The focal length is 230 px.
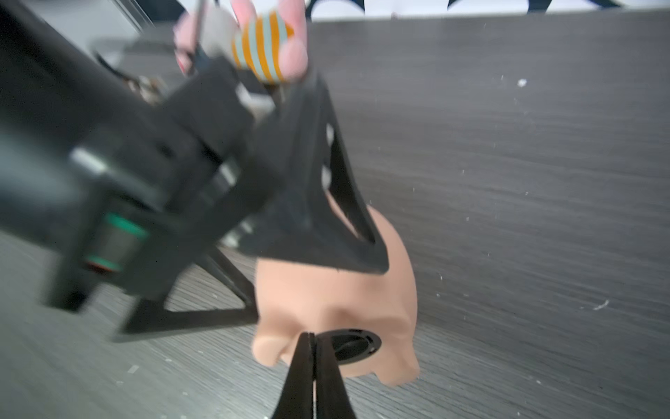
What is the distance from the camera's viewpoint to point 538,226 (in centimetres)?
20.2

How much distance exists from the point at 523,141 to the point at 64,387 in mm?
540

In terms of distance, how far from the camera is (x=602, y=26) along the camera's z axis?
260 millimetres

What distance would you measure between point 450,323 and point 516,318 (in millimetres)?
48

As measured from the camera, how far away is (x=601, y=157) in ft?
0.691

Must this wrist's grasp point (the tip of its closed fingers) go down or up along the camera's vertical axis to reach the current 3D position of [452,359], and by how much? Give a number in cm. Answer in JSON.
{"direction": "down", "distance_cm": 5.7}

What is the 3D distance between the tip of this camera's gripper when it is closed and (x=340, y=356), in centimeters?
3.9

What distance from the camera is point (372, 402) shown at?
18.5 centimetres

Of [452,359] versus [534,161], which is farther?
[534,161]

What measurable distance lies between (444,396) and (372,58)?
36.2 centimetres

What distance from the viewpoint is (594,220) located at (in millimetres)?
194

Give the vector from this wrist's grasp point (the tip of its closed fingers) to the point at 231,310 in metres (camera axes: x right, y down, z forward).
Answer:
(-0.059, 0.007, 0.051)

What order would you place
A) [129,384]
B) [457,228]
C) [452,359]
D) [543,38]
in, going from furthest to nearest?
[543,38] → [129,384] → [457,228] → [452,359]

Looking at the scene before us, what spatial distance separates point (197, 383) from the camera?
223mm

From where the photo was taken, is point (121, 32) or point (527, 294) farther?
point (121, 32)

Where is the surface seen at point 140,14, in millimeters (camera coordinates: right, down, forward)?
(-419, -417, 533)

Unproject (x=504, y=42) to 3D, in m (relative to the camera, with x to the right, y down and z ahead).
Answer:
(0.219, -0.191, 0.284)

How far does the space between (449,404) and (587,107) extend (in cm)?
28.9

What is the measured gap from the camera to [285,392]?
65 mm

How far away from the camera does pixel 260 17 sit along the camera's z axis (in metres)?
0.301

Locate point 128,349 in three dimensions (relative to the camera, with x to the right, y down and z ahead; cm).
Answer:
(-21.1, 13.9, 25.3)

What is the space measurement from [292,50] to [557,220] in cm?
32.4

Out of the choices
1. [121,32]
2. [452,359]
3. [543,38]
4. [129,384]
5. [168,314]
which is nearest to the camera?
[168,314]

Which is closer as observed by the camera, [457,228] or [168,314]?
[168,314]

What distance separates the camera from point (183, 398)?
0.725 feet

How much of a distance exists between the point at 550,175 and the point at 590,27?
19.1 centimetres

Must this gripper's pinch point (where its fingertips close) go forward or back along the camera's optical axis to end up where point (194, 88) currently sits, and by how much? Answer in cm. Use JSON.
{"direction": "back", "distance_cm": 3.5}
